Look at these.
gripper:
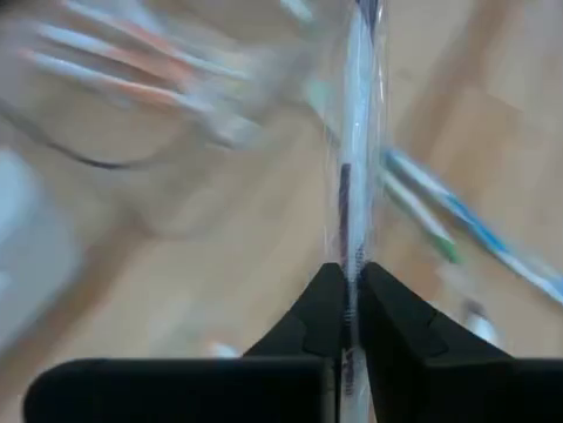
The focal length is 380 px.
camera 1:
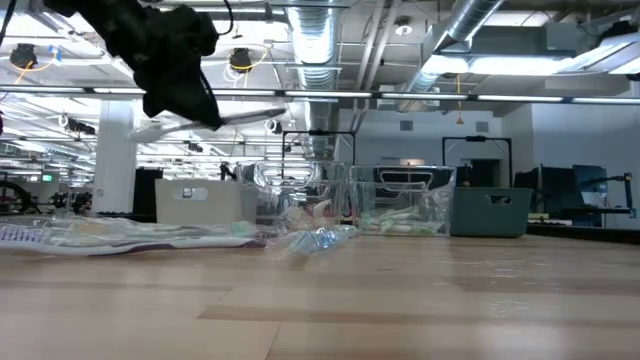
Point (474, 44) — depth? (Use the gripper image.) Roughly 35.5cm
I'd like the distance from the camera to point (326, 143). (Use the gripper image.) Roughly 29.3cm
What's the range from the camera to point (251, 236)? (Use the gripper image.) Roughly 25.7cm
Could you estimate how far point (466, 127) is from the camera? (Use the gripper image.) Roughly 30.9cm
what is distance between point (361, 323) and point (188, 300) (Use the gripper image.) Roughly 16.8cm
